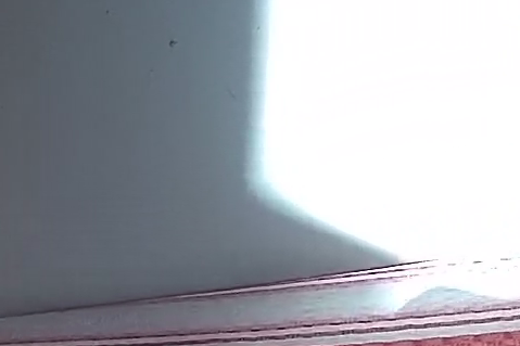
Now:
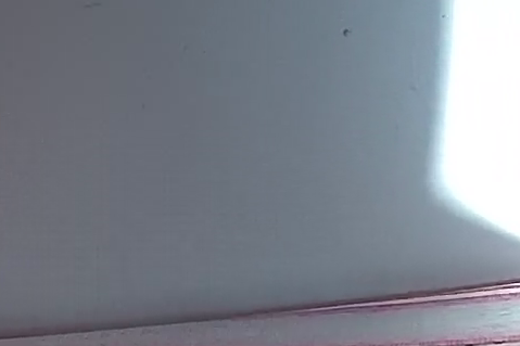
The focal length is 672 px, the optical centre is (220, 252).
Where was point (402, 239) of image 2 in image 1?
[226, 234]
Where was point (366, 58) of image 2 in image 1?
[188, 65]
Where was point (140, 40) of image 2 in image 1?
out of view
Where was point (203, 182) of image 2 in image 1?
[48, 180]
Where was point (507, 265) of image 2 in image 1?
[326, 258]
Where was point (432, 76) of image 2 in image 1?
[247, 81]
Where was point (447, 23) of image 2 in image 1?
[260, 32]
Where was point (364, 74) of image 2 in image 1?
[186, 79]
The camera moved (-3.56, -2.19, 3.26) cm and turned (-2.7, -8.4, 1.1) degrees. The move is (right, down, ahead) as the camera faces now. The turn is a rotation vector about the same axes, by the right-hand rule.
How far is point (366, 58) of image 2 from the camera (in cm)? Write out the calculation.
Match in image 1: (188, 65)
Lens distortion: too large to triangulate
Depth by eye ≈ 28.5 cm
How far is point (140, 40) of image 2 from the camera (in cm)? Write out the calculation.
Match in image 1: out of view, so can't triangulate
Depth by eye ≈ 31.8 cm
